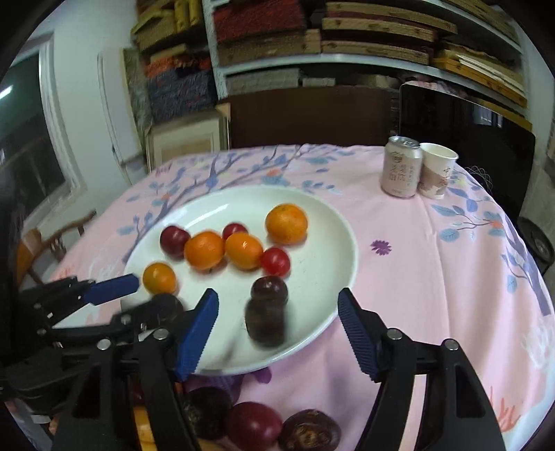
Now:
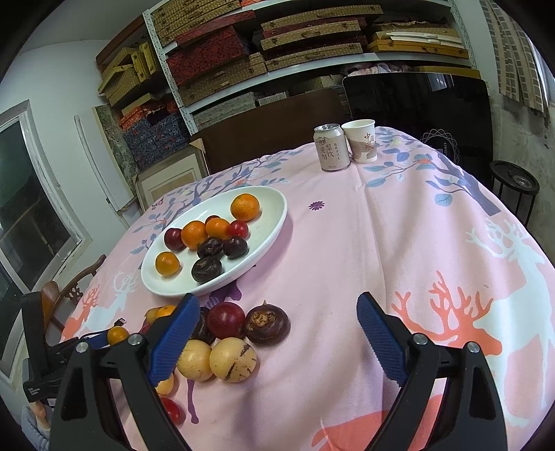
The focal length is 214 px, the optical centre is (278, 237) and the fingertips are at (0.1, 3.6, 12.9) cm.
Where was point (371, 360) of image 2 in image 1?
out of view
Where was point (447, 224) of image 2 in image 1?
[510, 319]
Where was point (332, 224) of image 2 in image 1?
[401, 285]
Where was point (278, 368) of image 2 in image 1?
out of view
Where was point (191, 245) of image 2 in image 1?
[198, 267]
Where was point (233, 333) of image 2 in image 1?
[265, 446]
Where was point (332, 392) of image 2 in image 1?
out of view
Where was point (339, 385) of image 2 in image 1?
out of view
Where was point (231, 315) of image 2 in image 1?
[266, 427]
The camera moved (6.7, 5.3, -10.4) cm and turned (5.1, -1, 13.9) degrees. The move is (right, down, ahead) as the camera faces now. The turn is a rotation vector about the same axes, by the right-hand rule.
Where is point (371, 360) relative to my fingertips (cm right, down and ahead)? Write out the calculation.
Match in image 1: out of view, so can't triangulate
Estimated depth ≈ 12.8 cm
Right of the camera ≈ 6.8 cm
Down from the camera ≈ 9.1 cm
From the fingertips = (right, down, depth) − fingertips = (6.8, 9.1, 12.8) − (0.1, 3.6, 12.9) = (6.7, 5.5, -0.1) cm
Between the fingers? no
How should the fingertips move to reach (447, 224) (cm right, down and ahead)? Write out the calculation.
Match in image 1: (510, 319)
Lens distortion: too large to triangulate
Estimated depth ≈ 20.1 cm
Right of the camera ≈ 20.7 cm
Down from the camera ≈ -1.6 cm
From the fingertips = (right, down, depth) − fingertips = (20.7, -1.6, 20.1) − (0.1, 3.6, 12.9) = (20.6, -5.2, 7.2) cm
Between the fingers? no
